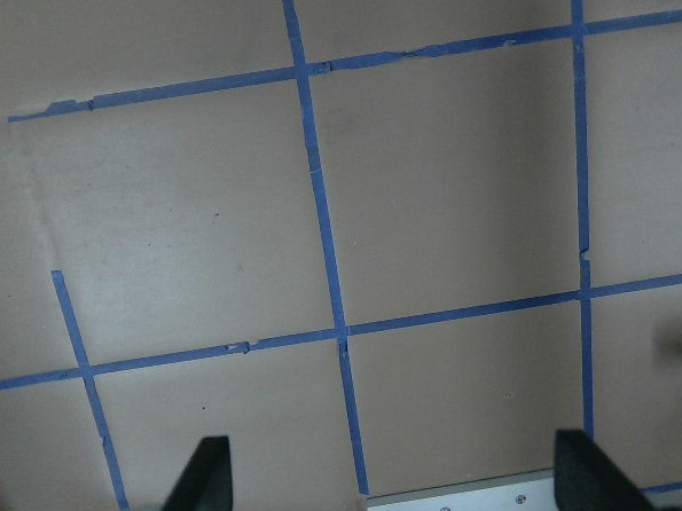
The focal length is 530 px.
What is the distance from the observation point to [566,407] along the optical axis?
0.539 meters

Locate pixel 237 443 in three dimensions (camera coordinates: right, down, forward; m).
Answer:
(-0.103, 0.189, 0.537)

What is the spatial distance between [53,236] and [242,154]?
0.185 metres

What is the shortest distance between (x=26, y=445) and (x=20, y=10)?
15.77 inches

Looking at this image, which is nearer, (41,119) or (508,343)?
(41,119)

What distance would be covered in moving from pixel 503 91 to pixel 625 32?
113 millimetres

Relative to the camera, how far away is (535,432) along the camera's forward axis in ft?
1.789

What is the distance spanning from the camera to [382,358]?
51.8 cm

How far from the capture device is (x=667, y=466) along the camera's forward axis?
56.2 cm

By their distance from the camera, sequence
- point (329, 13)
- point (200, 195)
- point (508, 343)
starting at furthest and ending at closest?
point (508, 343) > point (200, 195) > point (329, 13)

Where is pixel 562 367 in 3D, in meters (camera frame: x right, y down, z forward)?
(0.220, 0.111, 0.527)

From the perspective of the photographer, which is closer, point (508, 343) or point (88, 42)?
point (88, 42)

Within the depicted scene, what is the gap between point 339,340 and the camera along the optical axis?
1.679 ft

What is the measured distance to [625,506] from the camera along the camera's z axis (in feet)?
0.358

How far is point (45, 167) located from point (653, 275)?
56.4 centimetres

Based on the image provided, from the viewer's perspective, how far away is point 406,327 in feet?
1.674

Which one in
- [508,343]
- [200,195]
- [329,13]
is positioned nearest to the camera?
[329,13]

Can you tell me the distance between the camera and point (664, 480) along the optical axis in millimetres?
566

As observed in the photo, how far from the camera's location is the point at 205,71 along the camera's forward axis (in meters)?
0.446

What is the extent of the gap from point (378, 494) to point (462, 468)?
0.092 m

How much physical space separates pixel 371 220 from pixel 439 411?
20.9 cm

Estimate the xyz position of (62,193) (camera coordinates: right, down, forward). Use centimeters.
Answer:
(-24.3, -5.4, 46.8)
